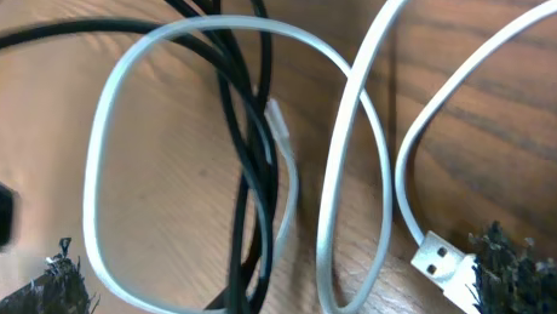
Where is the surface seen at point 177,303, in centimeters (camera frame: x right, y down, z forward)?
(-5.2, 7.5, 20.2)

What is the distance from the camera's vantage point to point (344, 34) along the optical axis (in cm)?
16.9

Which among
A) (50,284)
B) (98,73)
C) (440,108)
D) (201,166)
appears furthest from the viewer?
(98,73)

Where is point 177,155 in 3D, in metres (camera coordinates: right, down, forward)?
(-0.061, -0.001, 0.236)

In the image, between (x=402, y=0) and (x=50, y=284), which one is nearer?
(x=50, y=284)

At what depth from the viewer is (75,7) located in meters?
0.470

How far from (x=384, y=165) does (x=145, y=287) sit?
0.522 feet

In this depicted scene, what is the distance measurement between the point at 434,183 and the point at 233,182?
0.099 m

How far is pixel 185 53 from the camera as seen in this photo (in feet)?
0.847

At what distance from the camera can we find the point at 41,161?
411 mm

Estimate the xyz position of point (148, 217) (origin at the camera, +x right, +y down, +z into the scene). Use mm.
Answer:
(-81, 37, 242)

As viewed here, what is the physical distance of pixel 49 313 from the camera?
0.081 m

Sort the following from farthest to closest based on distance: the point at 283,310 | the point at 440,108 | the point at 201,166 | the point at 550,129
the point at 201,166
the point at 283,310
the point at 440,108
the point at 550,129

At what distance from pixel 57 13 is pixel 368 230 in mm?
555

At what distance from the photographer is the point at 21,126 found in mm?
505

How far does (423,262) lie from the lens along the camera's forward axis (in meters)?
0.124

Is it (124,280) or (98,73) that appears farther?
(98,73)

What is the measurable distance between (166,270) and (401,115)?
150 millimetres

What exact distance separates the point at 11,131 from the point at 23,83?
78 mm

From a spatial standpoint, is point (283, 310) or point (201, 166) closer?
point (283, 310)

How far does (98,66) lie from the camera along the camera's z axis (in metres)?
0.364

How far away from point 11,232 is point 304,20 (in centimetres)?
14.8

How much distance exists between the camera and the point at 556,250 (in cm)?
10.4
